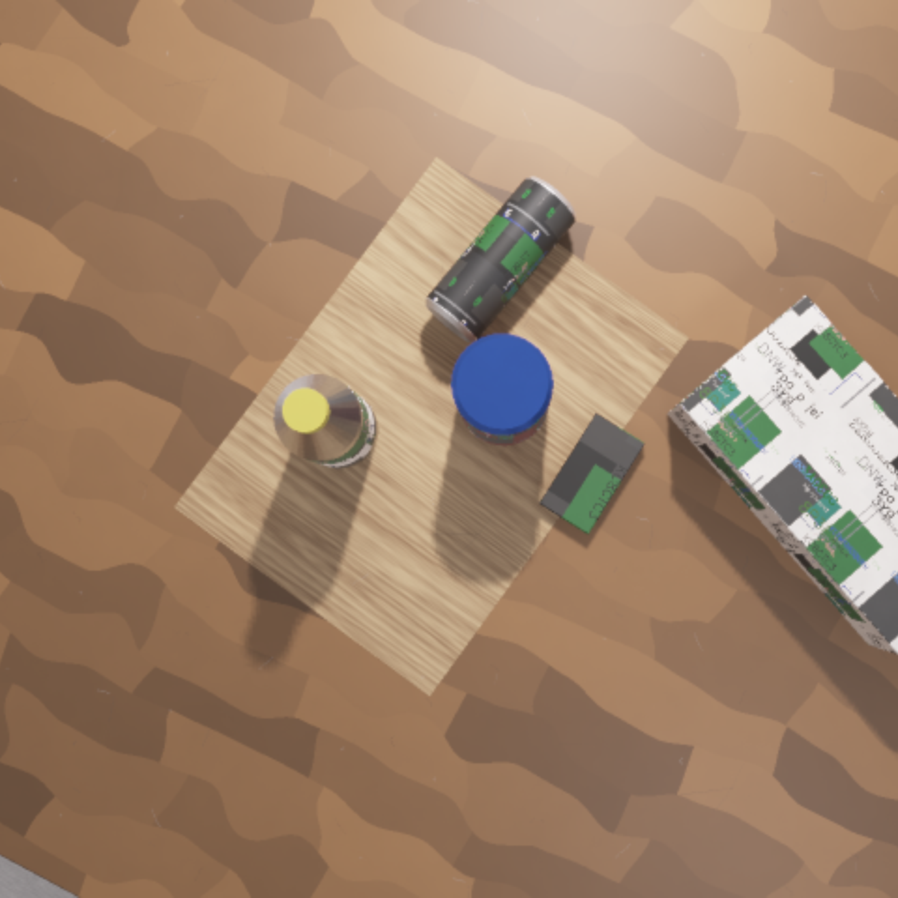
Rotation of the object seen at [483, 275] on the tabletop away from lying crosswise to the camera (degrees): 51 degrees
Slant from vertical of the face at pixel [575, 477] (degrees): 90 degrees
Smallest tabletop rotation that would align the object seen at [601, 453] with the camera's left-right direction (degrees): 58 degrees
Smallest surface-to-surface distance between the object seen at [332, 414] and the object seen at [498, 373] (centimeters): 6.7 cm
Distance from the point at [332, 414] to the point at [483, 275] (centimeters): 17.5 cm
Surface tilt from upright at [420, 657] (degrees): 90 degrees
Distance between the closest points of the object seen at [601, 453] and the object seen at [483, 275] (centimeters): 11.1 cm
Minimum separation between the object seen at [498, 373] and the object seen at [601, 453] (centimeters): 3.2 cm
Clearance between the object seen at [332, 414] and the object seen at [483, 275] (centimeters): 8.9 cm
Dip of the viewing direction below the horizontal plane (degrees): 85 degrees
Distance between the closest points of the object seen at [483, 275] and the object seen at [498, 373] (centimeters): 1.3 cm
